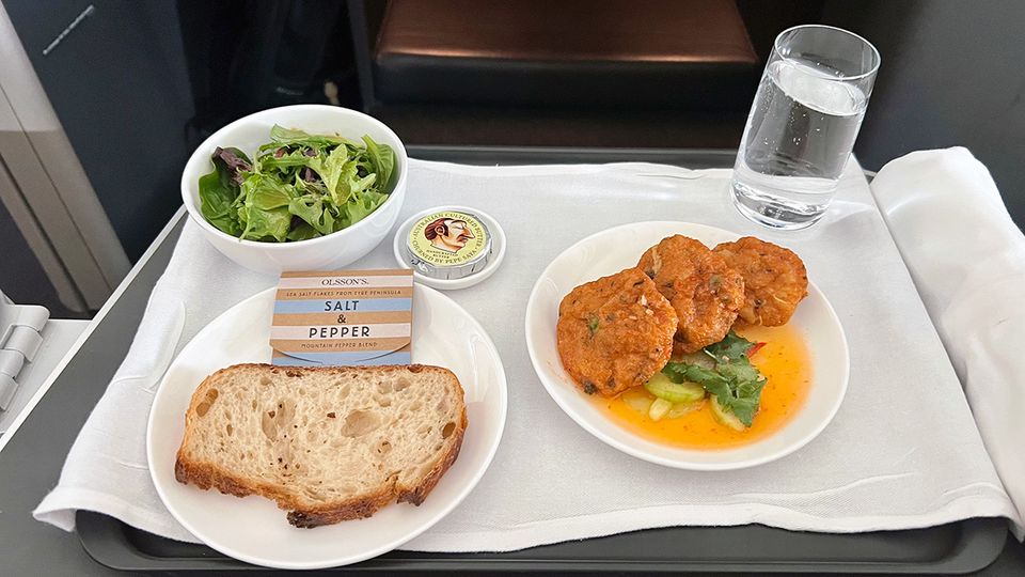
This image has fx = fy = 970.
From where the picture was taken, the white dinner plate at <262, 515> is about 16.6 inches away.
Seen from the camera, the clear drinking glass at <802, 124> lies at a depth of 20.7 inches.
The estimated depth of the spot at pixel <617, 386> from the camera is 17.6 inches.
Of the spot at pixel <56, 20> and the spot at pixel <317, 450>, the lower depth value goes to the spot at pixel <317, 450>.
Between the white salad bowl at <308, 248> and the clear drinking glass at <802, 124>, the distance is 10.7 inches.
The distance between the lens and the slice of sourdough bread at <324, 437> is 17.3 inches.
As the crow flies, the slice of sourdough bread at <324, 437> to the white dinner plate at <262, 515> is 1.7 inches.
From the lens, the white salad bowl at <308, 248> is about 19.2 inches away.
